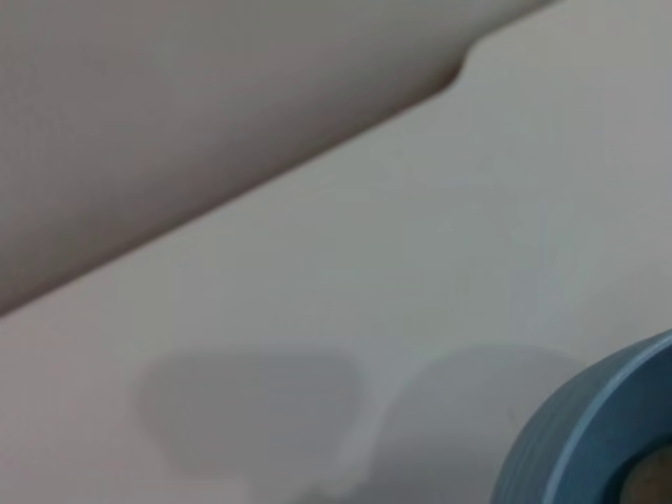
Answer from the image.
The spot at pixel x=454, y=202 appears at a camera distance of 14.5 in.
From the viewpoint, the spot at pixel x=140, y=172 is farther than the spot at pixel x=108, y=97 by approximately 1.8 in.
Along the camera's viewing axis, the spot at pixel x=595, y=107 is 16.4 in out.
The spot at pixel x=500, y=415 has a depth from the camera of 11.8 in.
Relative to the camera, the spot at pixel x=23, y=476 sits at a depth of 10.9 in.
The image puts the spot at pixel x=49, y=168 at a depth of 12.3 in.
